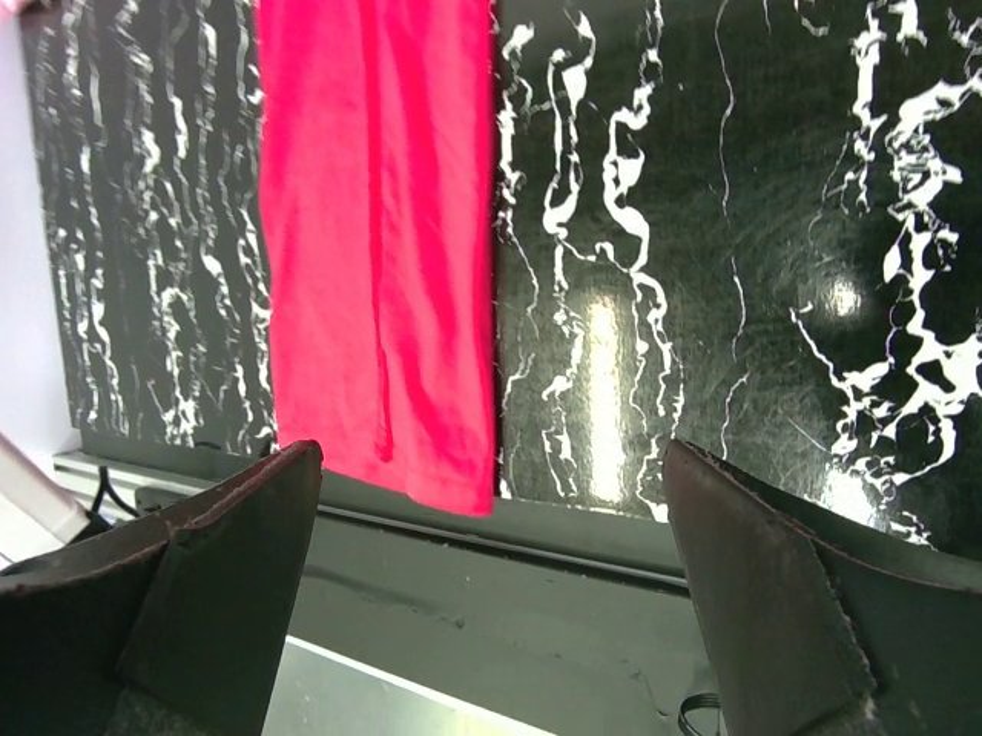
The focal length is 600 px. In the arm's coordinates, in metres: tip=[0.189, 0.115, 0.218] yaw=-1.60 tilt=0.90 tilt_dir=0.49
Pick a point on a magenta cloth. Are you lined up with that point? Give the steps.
Magenta cloth: at (376, 169)
Going straight down, the gripper lands at: (702, 368)
Gap right in the picture ≈ -0.223 m
Gap up in the picture ≈ 0.131 m
Picture right, in the arm's axes = (cos(yaw), sin(yaw)) = (cos(-1.60), sin(-1.60)) = (-0.029, -1.000)
Picture up, in the arm's axes = (-sin(yaw), cos(yaw)) = (1.000, -0.029)
Move = gap right * picture right + gap up * picture up = -0.223 * (-0.029, -1.000) + 0.131 * (1.000, -0.029) = (0.137, 0.219) m
New position = tip + move = (0.189, 0.115) + (0.137, 0.219) = (0.326, 0.334) m
Length of the move = sqrt(0.137^2 + 0.219^2) = 0.258 m
Lined up (within 0.02 m)? 0.258 >= 0.02, so no
